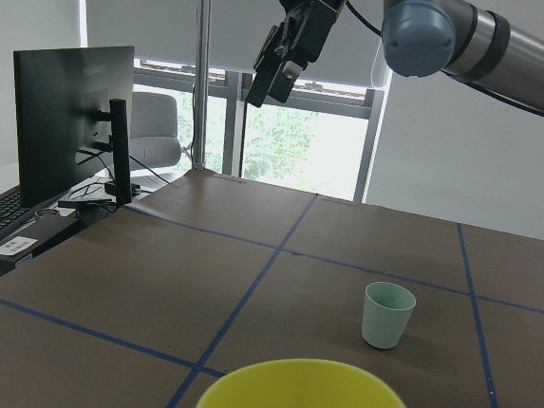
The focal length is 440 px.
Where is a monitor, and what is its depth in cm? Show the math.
Location: (67, 84)
Edge pixels: (73, 48), (79, 182)
Size in pixels = sqrt((79 - 73)**2 + (182 - 48)**2) = 134 px
Physical size ~ 30.0 cm
Depth = focal length * physical size / size in pixels = 440 * 30.0 / 134 = 98.5 cm
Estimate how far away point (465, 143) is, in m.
2.187
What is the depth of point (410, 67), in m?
0.468
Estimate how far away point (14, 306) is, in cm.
68.5
